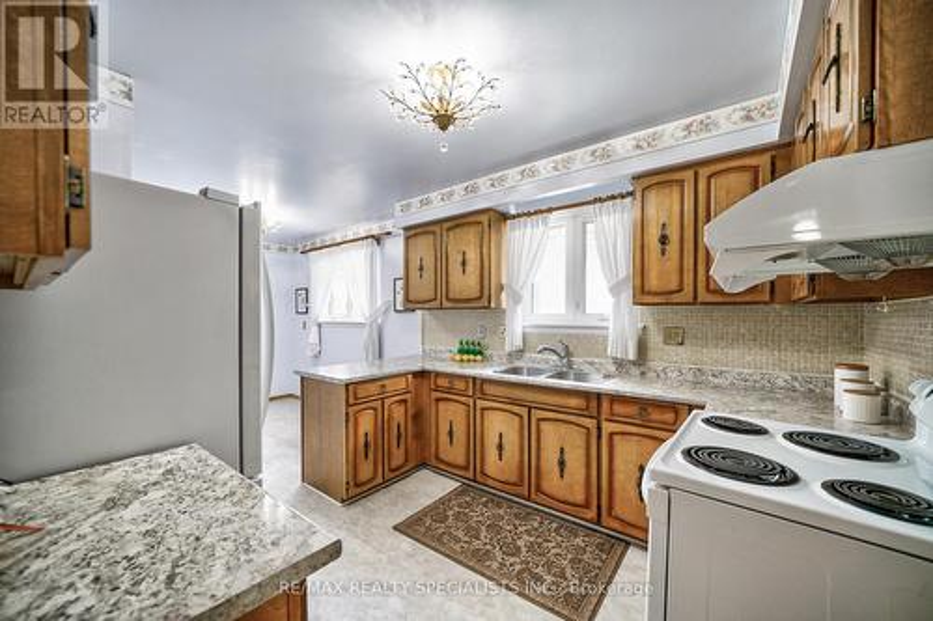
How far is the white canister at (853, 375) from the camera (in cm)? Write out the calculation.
Edges: (838, 362), (838, 414)
Physical size ≈ 23.3 cm
Size in pixels = 414 - 362 = 52 px
Focal length ≈ 360 px
Depth = focal length × physical size / size in pixels = 360 × 23.3 / 52 = 161.3 cm
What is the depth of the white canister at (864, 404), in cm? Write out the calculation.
Edges: (840, 405), (882, 405)
Physical size ≈ 16.9 cm
Size in pixels = 882 - 840 = 42 px
Depth = focal length × physical size / size in pixels = 360 × 16.9 / 42 = 144.9 cm
